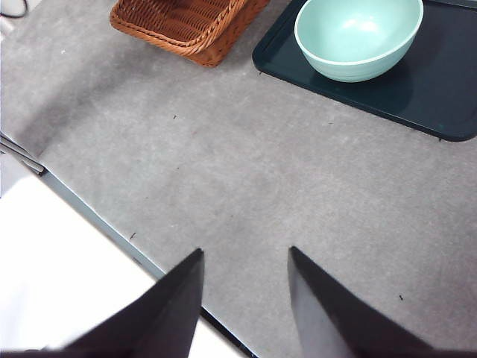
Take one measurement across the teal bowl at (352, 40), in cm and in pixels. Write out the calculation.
Real span ≈ 10.6 cm
Edge pixels: (297, 41), (412, 41)
Apparent span = 412 - 297 = 115 px
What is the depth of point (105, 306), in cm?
34.9
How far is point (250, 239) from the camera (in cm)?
33.1
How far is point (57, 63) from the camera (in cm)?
57.1
